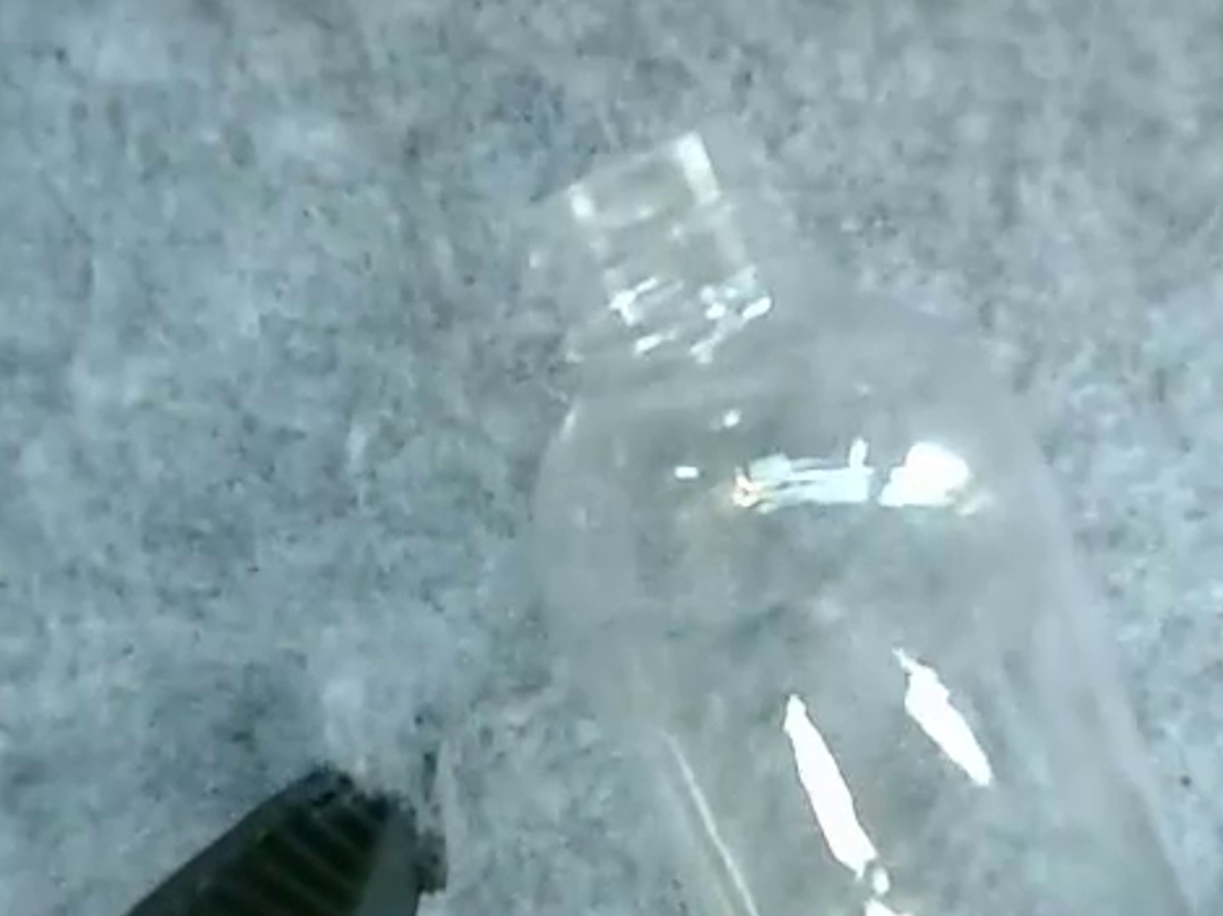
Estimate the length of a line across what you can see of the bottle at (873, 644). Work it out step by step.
Actual size: about 5.2 cm
Opposite edges: (635, 743), (1074, 562)
Size in pixels = sqrt((1074 - 635)^2 + (743 - 562)^2) = 475 px
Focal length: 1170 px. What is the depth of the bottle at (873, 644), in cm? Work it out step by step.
Distance from the camera = focal length * actual size / size in pixels = 1170 * 5.2 / 475 = 12.8 cm
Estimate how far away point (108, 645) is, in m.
0.11
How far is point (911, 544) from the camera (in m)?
0.12
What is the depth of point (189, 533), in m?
0.11
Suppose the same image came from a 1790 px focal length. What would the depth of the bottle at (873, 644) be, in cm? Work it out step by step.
Distance from the camera = focal length * actual size / size in pixels = 1790 * 5.2 / 475 = 19.6 cm
